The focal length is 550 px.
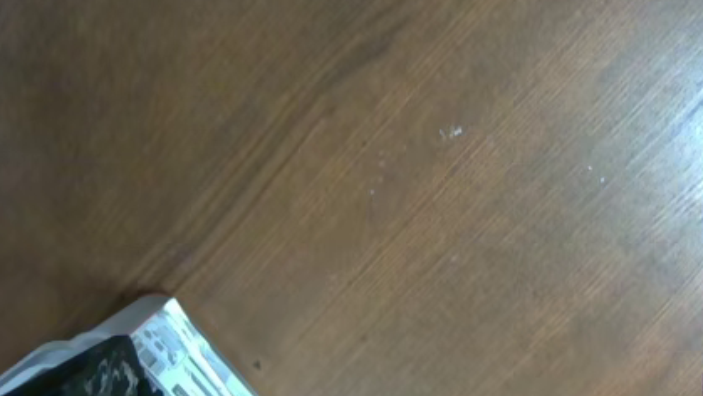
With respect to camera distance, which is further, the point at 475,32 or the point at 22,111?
the point at 22,111

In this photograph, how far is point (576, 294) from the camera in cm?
31.0

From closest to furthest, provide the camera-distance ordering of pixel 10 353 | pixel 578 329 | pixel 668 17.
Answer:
1. pixel 668 17
2. pixel 578 329
3. pixel 10 353

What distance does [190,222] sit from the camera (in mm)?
327

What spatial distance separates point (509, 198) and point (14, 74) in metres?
0.29

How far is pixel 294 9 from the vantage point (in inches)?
11.62

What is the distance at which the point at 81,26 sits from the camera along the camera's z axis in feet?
1.02

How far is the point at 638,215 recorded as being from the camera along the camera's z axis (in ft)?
0.97

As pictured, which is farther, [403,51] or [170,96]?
[170,96]

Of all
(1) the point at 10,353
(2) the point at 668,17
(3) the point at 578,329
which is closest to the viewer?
(2) the point at 668,17

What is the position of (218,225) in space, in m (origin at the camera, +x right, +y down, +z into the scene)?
(-0.076, 0.016, 0.326)

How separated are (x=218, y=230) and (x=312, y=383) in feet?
0.36

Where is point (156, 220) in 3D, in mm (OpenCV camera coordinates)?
(-112, 13, 329)

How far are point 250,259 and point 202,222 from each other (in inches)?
1.39

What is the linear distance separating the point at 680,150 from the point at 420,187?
0.482 ft

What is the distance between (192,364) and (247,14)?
0.19 meters

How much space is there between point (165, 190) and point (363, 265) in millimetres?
122

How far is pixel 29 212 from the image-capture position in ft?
1.11

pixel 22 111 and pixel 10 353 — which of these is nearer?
pixel 22 111

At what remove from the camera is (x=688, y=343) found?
12.15 inches

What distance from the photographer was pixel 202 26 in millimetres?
303

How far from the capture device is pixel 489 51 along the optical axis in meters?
0.29

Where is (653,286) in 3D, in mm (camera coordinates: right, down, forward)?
(176, 52, 304)
